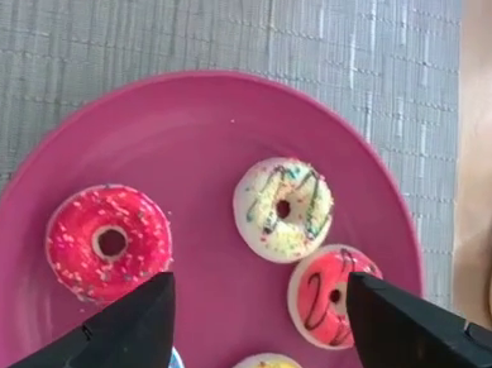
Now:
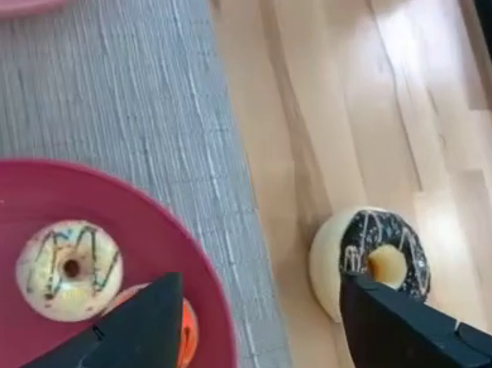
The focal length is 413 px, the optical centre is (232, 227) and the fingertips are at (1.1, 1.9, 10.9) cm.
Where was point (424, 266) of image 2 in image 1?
out of view
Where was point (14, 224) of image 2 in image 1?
[238, 146]
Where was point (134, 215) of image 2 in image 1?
[354, 171]
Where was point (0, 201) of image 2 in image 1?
[232, 120]
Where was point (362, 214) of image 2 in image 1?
out of view
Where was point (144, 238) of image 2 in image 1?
[356, 198]
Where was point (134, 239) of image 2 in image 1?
[345, 197]
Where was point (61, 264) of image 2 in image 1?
[276, 202]
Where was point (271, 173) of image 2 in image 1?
[476, 169]
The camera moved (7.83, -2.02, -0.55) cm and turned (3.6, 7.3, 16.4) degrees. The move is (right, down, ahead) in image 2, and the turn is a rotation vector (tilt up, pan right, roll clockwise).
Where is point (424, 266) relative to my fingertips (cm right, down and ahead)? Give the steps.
Same point in image 1: out of view, so can't triangulate
Depth by eye ≈ 26.8 cm
Right of the camera = (x - centre x) · depth / focal length = (424 - 232) · 26.8 / 413 = 12.5 cm
Down from the camera = (y - centre y) · depth / focal length = (266 - 227) · 26.8 / 413 = 2.5 cm
Offset = (right, down, depth) - fingertips = (12.5, 2.5, 26.8) - (1.1, 1.9, 10.9) = (11.4, 0.6, 15.9) cm
Between the fingers? no
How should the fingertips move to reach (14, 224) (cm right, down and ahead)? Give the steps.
Same point in image 1: (238, 146)
Lens distortion: small
Without the rotation = (238, 146) rotated by (-3.6, -7.3, -16.4) degrees = (167, 181)
Parallax in x = 167 - 14 = 153 px
Pixels from centre = 167 - 232 = -65 px
Depth = (focal length · move right - pixels from centre · move ahead) / parallax = (413 · 7.83 - (-65) · (-0.55)) / 153 = (3233.79 - 35.75) / 153 = 3198.04 / 153 = 20.9 cm
Right of the camera = (x - centre x) · depth / focal length = (14 - 232) · 20.9 / 413 = -11.0 cm
Down from the camera = (y - centre y) · depth / focal length = (224 - 227) · 20.9 / 413 = -0.2 cm
Offset = (right, down, depth) - fingertips = (-11.0, -0.2, 20.9) - (1.1, 1.9, 10.9) = (-12.1, -2.1, 10.0) cm
Between the fingers? no
